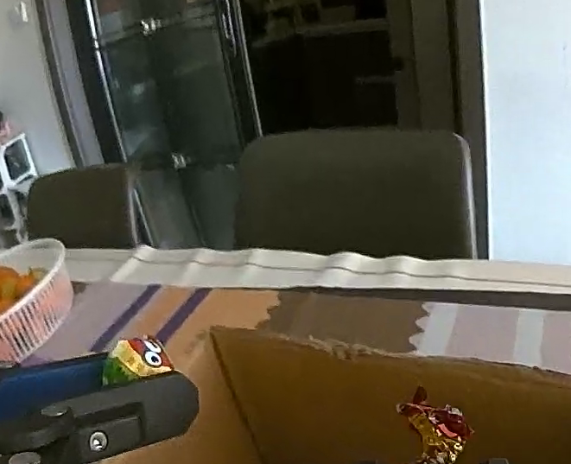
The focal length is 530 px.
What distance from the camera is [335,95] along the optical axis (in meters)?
3.440

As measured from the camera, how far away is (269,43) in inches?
137.08

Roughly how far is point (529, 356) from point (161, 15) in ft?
5.426

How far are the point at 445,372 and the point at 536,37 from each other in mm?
1089

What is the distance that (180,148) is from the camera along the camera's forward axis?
191.7 cm

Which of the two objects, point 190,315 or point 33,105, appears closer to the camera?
point 190,315

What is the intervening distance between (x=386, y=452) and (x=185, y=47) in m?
1.649

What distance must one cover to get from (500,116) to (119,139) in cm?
141.7

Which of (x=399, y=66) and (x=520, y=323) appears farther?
(x=399, y=66)

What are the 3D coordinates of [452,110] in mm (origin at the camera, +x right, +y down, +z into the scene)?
(435, -343, 1384)

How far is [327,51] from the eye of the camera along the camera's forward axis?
3.345m

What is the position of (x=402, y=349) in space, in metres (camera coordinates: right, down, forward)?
(0.106, 0.108, 0.473)

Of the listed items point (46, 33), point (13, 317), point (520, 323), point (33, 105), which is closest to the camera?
point (520, 323)

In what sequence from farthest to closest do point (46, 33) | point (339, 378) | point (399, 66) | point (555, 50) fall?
point (46, 33) > point (399, 66) > point (555, 50) > point (339, 378)

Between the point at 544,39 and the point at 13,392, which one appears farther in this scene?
the point at 544,39

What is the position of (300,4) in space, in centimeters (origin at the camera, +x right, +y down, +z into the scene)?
(1.7, -162.4, 358.7)

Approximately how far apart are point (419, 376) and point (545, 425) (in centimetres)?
6.6

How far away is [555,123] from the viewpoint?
3.708 ft

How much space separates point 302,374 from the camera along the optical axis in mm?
282

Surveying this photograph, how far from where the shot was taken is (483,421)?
23.3cm

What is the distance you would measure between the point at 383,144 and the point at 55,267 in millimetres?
474

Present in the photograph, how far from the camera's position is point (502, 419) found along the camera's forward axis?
8.92 inches

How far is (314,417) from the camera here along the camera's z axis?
29.6 cm
